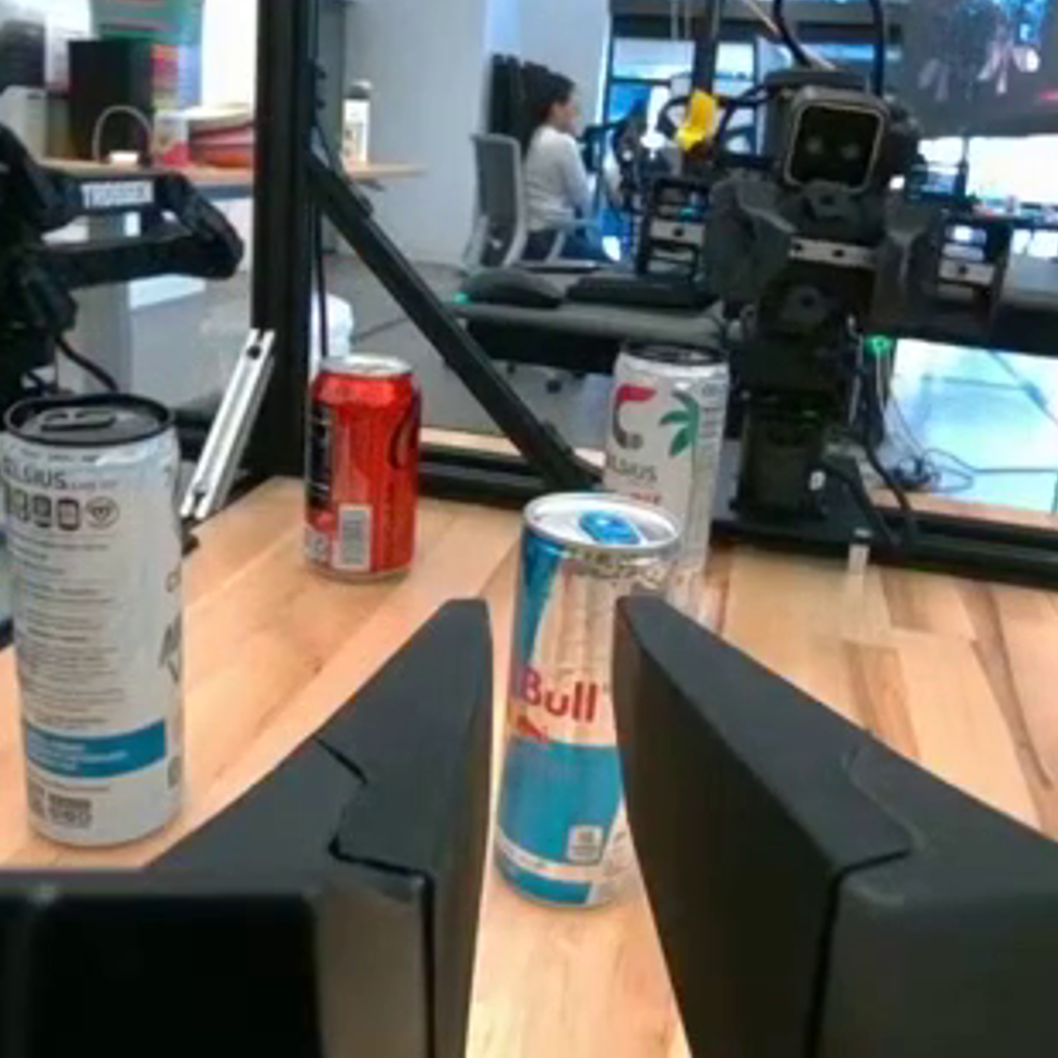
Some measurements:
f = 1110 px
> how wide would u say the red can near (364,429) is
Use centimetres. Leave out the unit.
5.9
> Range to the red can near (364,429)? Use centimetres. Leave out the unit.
59.9
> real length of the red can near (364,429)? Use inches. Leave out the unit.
4.9
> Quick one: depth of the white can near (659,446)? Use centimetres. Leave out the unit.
53.5
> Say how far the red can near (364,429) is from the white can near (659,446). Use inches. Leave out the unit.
6.3
